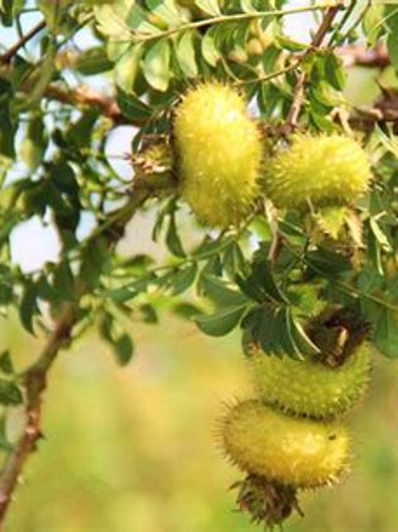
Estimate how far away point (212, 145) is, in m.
1.067
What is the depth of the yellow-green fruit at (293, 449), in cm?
109.4
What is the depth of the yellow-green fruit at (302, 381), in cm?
109.5
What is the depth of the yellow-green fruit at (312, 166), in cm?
106.8
